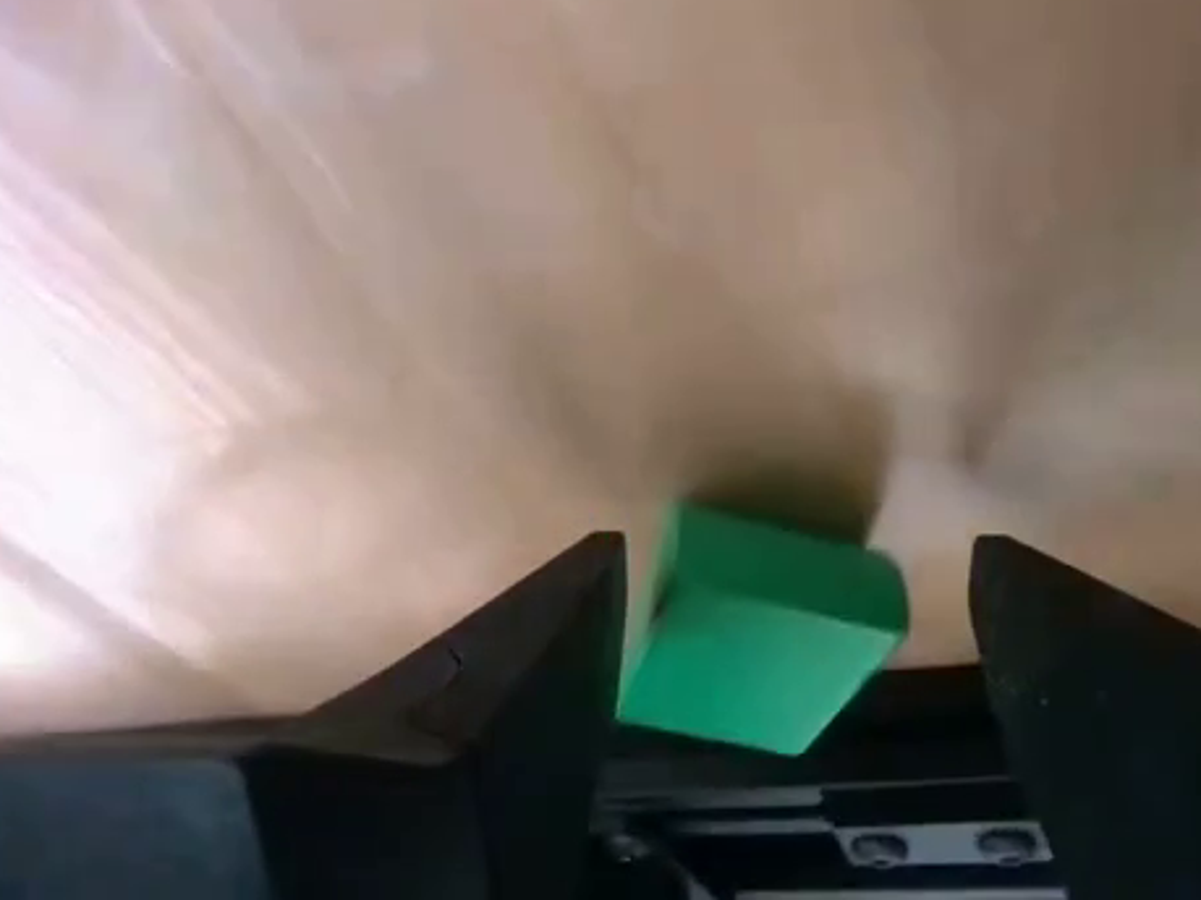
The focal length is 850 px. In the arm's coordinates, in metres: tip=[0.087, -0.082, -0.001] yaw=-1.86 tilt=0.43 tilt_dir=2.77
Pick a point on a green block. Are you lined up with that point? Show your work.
Green block: at (754, 623)
Going straight down, the gripper lands at: (799, 584)
Offset right in the picture: about -0.006 m
Offset up in the picture: about -0.002 m
Picture right, in the arm's axes = (cos(yaw), sin(yaw)) = (cos(-1.86), sin(-1.86)) = (-0.285, -0.958)
Picture up, in the arm's axes = (-sin(yaw), cos(yaw)) = (0.958, -0.285)
Move = offset right * picture right + offset up * picture up = -0.006 * (-0.285, -0.958) + (-0.002) * (0.958, -0.285) = (0.000, 0.006) m
New position = tip + move = (0.087, -0.082) + (0.000, 0.006) = (0.087, -0.076) m
Length of the move = sqrt(0.000^2 + 0.006^2) = 0.006 m
Lined up (within 0.02 m)? 0.006 < 0.02, so yes
